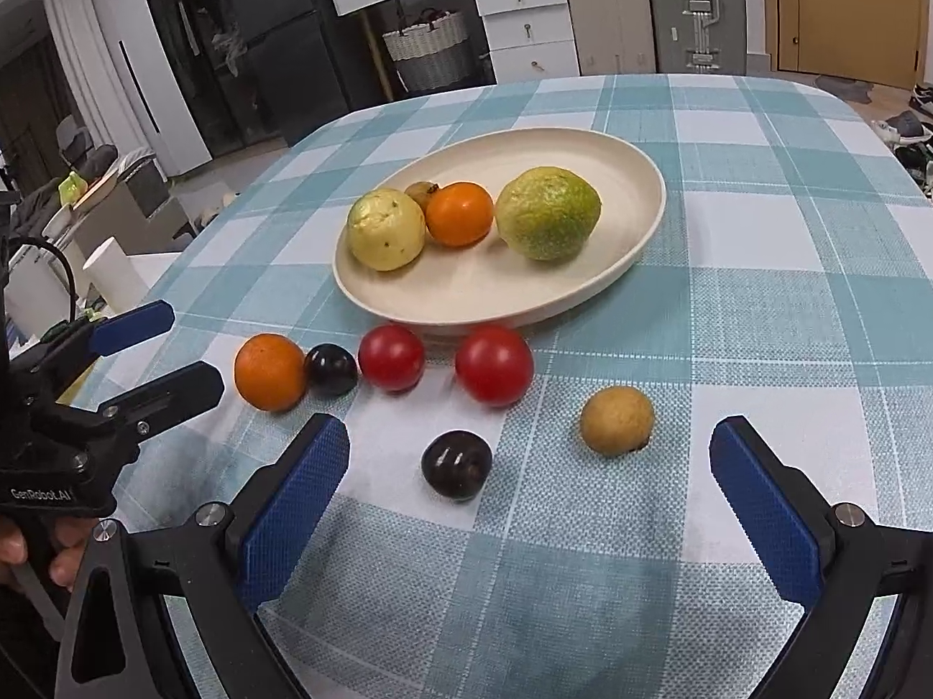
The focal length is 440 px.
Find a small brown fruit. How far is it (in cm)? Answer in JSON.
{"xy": [618, 413], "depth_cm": 14.1}
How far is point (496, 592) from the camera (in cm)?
12.3
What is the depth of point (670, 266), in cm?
22.0
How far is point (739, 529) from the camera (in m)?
0.122
